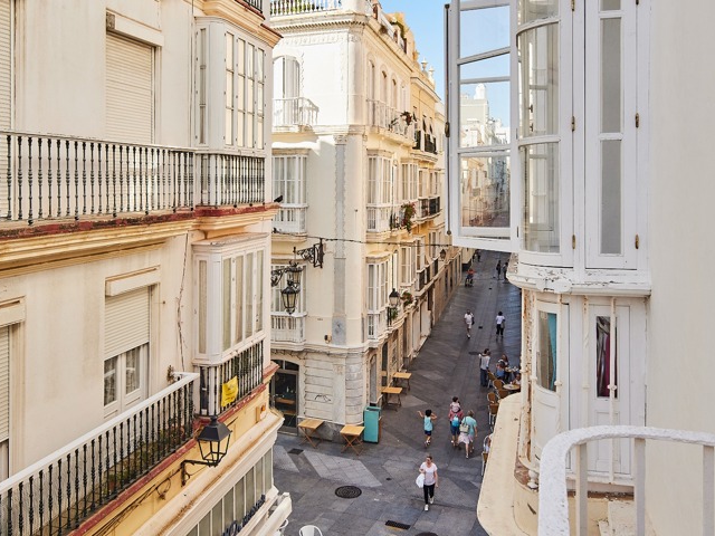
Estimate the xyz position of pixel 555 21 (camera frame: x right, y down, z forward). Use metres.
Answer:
(2.27, -2.82, 7.67)

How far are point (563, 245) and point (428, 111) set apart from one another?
32130mm

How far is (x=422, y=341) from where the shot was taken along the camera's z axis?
36.3 metres

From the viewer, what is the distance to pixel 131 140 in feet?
28.7

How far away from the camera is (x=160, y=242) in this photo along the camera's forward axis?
903 centimetres

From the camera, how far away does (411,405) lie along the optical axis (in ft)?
86.0

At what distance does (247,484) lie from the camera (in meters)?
11.4

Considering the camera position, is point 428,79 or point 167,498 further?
point 428,79

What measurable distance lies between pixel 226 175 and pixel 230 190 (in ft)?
0.82

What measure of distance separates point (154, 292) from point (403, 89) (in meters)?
23.5

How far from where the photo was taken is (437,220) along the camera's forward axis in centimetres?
3906

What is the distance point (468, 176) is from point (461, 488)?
12.4m

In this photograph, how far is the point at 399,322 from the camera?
27.9 meters

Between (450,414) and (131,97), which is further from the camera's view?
(450,414)

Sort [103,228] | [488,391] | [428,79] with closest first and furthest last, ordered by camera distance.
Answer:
1. [103,228]
2. [488,391]
3. [428,79]

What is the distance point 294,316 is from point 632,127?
16907 mm

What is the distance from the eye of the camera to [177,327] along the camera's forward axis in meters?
9.56

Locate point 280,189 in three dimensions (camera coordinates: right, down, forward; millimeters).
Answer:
(-2663, -2744, 23449)

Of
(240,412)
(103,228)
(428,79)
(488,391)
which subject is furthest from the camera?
(428,79)

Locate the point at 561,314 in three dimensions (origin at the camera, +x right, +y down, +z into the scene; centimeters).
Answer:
(238, 54, 782)

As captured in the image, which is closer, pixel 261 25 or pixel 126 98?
pixel 126 98

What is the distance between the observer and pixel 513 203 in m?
8.46

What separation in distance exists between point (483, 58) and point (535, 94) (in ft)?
3.30
